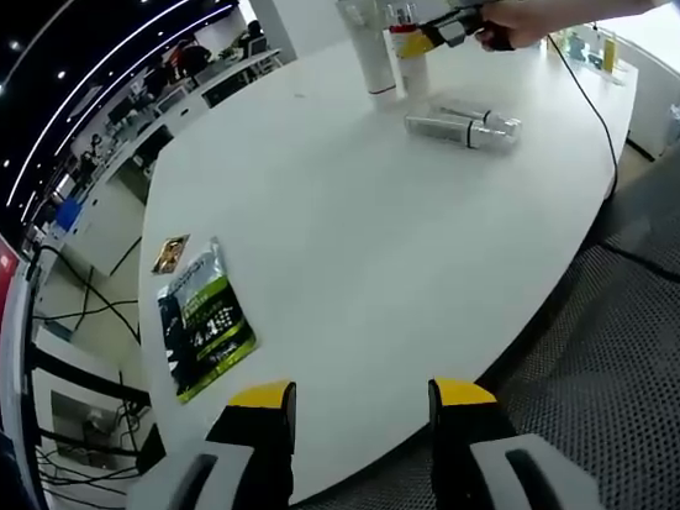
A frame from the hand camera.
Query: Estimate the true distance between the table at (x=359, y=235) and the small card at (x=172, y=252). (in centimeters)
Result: Approx. 27.9 cm
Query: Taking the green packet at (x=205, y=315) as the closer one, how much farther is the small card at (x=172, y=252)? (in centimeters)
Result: Approx. 9.2 cm
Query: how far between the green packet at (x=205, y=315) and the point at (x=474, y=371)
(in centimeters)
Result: Approx. 23.8 cm
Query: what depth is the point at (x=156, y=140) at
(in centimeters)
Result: Approx. 224.6 cm
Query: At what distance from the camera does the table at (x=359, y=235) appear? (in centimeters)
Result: Approx. 22.5 cm
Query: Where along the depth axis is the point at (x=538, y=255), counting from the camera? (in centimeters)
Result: Approx. 15.9 cm
